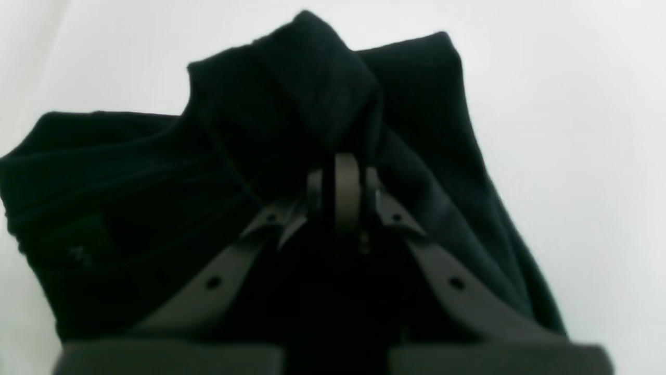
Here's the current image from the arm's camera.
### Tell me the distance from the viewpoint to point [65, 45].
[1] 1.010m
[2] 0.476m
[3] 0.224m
[3] 0.224m

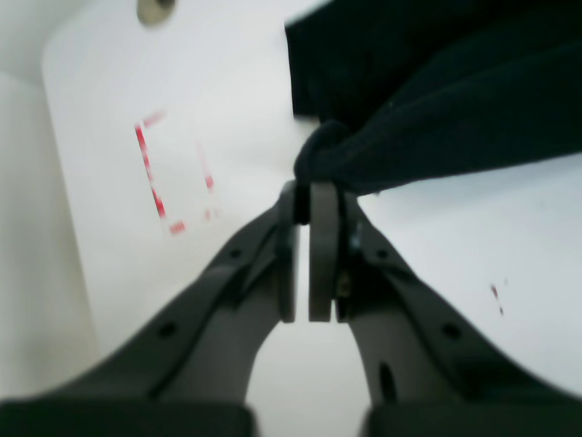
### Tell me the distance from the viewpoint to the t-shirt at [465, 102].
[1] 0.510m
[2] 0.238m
[2] 0.238m

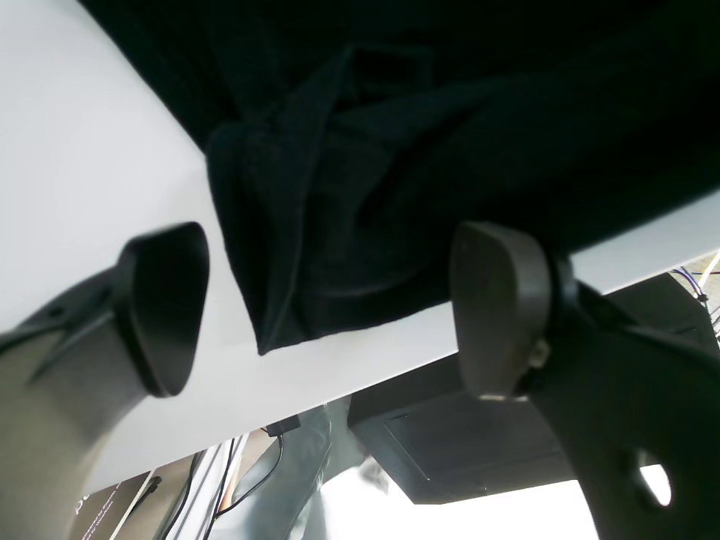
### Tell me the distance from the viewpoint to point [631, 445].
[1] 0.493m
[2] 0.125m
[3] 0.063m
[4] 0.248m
[3] 0.063m

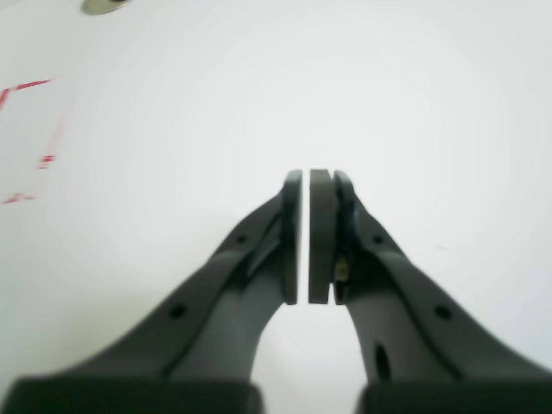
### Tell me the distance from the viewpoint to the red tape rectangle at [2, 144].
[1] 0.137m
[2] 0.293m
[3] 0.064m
[2] 0.293m

